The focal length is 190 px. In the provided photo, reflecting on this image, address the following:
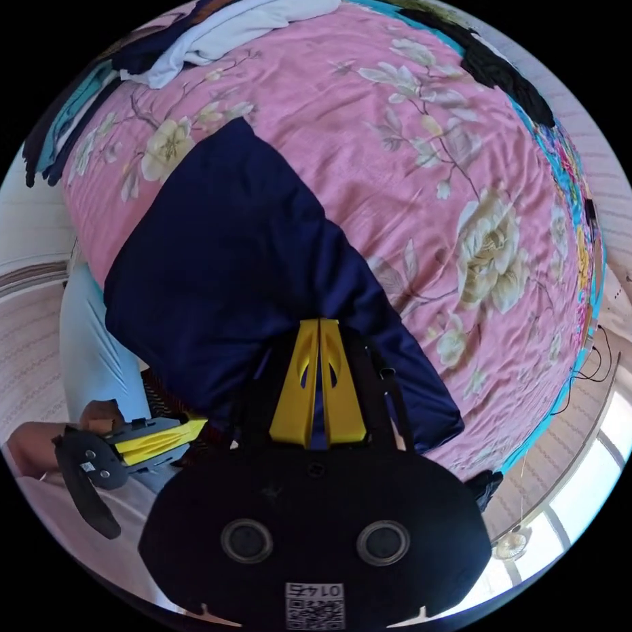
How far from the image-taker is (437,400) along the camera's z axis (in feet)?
0.601

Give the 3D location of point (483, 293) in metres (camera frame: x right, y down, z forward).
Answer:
(0.214, -0.030, 0.188)

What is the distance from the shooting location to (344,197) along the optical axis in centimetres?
15.0

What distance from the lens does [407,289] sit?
0.562 feet

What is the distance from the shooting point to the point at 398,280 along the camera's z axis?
0.169 metres

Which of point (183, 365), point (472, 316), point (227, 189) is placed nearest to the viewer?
point (227, 189)

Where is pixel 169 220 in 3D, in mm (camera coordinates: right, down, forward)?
(-132, -87, 129)

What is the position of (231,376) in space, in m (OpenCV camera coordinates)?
(-0.079, 0.056, 0.163)

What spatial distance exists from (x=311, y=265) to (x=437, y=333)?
15.2cm

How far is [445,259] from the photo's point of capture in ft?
0.562

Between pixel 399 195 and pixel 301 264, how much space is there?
0.121 meters

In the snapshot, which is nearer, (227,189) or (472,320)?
(227,189)

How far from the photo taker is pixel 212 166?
0.399ft

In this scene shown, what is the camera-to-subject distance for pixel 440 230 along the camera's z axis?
0.169 meters

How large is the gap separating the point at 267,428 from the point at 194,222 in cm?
16.5

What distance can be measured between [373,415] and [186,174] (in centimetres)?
22.2

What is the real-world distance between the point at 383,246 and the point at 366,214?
33 millimetres

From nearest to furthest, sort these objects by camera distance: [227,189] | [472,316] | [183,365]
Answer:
[227,189], [183,365], [472,316]

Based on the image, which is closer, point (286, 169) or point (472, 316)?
point (286, 169)

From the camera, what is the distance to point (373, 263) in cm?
16.5

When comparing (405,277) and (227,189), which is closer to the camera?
(227,189)

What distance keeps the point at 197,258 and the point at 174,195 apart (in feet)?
0.226

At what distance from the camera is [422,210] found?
0.163 metres
